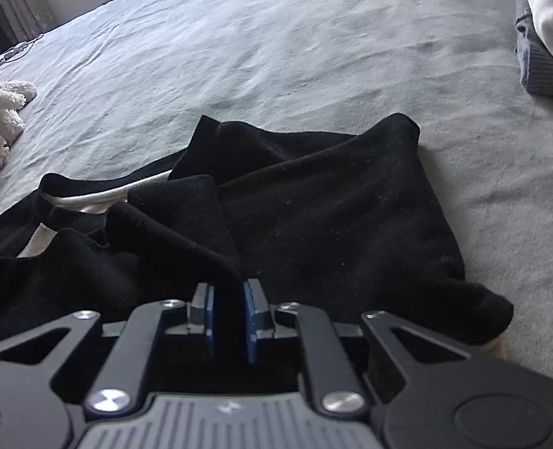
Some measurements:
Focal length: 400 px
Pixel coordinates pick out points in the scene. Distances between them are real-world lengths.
| the spot at (x=431, y=445)–the spot at (x=466, y=287) distance | 0.097 meters |
| nearer the camera, the spot at (x=307, y=208) or the spot at (x=24, y=235) | the spot at (x=307, y=208) |
| the spot at (x=482, y=140) depth estimate | 0.212 meters |
| the spot at (x=482, y=140) distance from the spot at (x=423, y=14) | 0.219 meters |
| depth reading for the spot at (x=431, y=445) | 0.049 meters |
| depth at the spot at (x=423, y=14) | 0.353 meters |
| foreground pick, the spot at (x=335, y=197) vs the spot at (x=466, y=287) | the spot at (x=466, y=287) |
